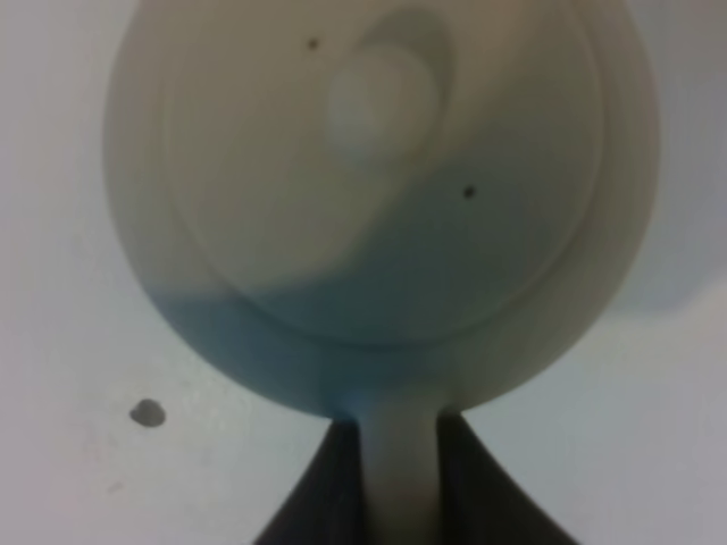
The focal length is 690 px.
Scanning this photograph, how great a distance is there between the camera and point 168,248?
15.9 cm

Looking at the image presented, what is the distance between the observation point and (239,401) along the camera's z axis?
177mm

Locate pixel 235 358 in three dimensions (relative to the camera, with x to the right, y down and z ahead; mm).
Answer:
(-32, 20, 168)

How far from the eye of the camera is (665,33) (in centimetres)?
15.6

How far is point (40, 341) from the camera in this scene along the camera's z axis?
17.3cm

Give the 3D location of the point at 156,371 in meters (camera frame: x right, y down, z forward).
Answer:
(-0.053, 0.025, 0.175)

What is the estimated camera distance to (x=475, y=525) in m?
0.083

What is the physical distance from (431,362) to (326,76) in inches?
2.77

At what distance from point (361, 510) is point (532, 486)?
9.7 centimetres

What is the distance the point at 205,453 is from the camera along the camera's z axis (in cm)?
18.0

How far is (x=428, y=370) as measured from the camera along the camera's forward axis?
0.167m

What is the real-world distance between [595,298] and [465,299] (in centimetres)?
3.3

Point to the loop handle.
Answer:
[399,483]

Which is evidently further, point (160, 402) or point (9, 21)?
point (160, 402)

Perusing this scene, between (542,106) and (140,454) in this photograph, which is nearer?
(542,106)

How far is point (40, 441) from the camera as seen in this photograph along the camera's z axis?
17.9cm

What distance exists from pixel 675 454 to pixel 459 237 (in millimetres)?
84

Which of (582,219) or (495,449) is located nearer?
(582,219)
